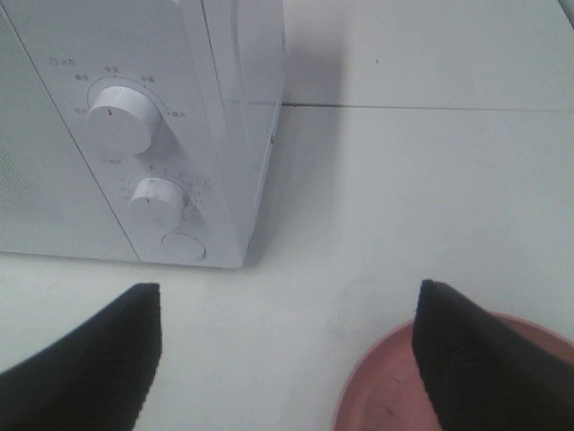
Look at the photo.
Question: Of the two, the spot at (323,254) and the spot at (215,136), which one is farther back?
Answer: Comparing the spot at (215,136) and the spot at (323,254), the more distant object is the spot at (323,254).

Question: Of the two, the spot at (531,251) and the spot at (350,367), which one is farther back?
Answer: Comparing the spot at (350,367) and the spot at (531,251), the more distant object is the spot at (531,251).

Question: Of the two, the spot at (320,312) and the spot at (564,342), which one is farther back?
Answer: Comparing the spot at (564,342) and the spot at (320,312), the more distant object is the spot at (320,312).

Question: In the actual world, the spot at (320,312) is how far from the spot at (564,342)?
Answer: From the spot at (320,312) to the spot at (564,342) it is 17.7 centimetres.

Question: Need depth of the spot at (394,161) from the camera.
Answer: From where the picture was taken, the spot at (394,161) is about 48.8 centimetres away.

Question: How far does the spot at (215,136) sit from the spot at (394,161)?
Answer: The real-world distance between the spot at (394,161) and the spot at (215,136) is approximately 26.0 centimetres.

